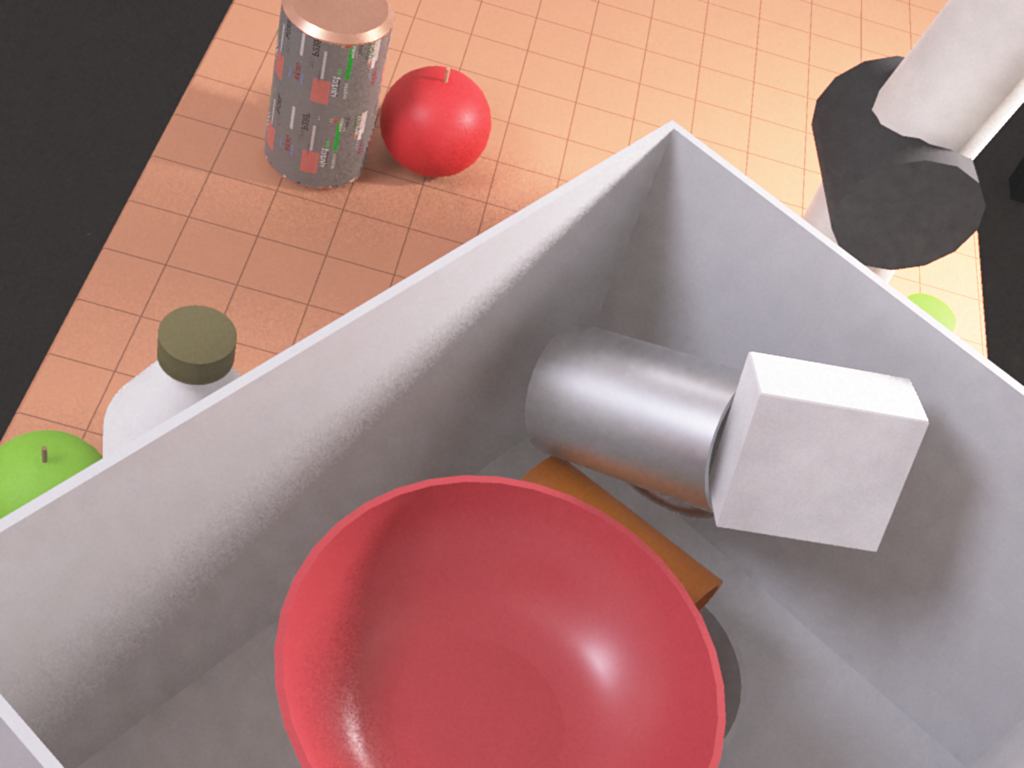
### camera to the box at pixel column 815, row 452 distance pls
(in inches) A rough figure will do. Spell it out.
Twenty-three inches.

### How far away from the viewer does the mug at pixel column 632, row 413 sit in inches? A rough figure will do. Spell it out.
Twenty-five inches.

### What's the distance between the mug at pixel column 632, row 413 and the box at pixel column 815, row 452 in inches? A rough figure will do. Spell it out.
Three inches.

### Is the separation between the can at pixel column 326, row 89 and the camera under 10 inches? Return a boolean.
False

### please estimate depth for the spot at pixel column 1003, row 431
(in inches) A rough figure will do. Spell it out.
Twenty-four inches.

